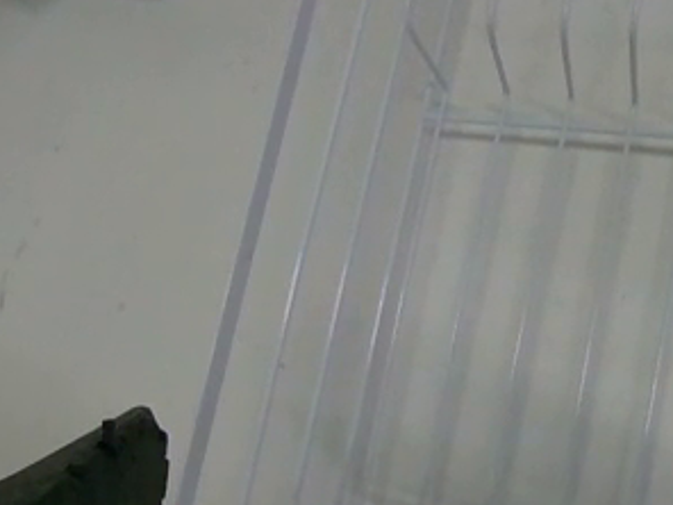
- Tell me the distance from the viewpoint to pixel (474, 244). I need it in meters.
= 0.420
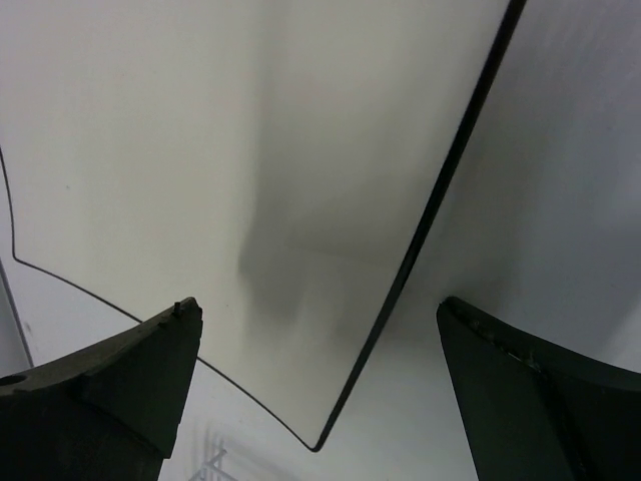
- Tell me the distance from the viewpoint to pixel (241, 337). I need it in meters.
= 0.212
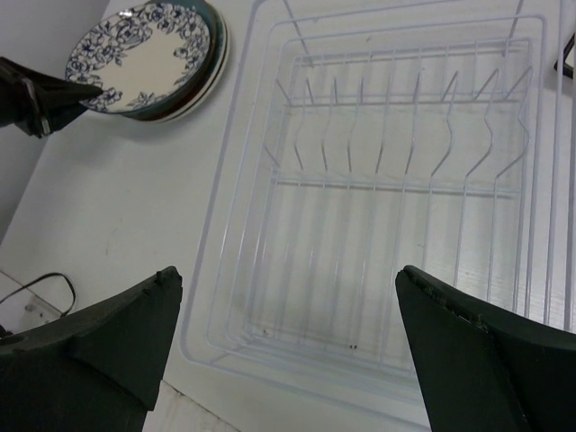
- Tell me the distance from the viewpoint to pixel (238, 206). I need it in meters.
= 0.473
